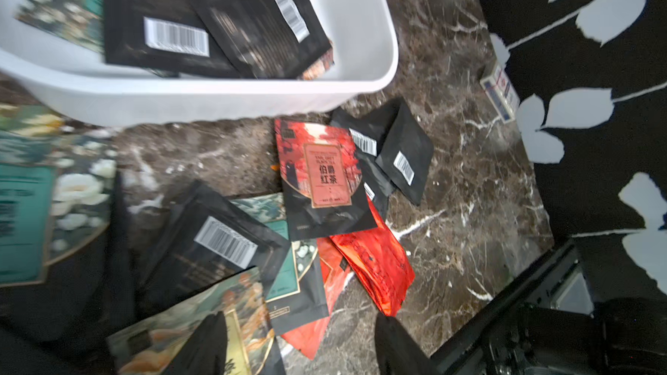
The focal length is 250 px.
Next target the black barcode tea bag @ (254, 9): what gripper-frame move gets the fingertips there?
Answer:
left by 2 inches; up by 4 inches; forward by 6 inches
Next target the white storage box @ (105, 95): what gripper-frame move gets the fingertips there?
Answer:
left by 3 inches; up by 3 inches; forward by 1 inch
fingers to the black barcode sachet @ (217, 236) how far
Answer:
roughly 3 inches
